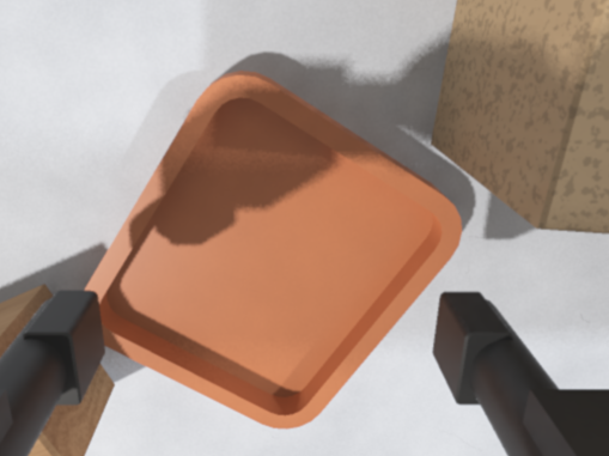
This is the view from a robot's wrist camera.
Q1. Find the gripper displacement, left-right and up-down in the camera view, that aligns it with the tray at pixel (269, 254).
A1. right 0.0 centimetres; up 0.1 centimetres

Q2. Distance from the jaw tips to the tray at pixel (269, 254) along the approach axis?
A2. 3.6 centimetres

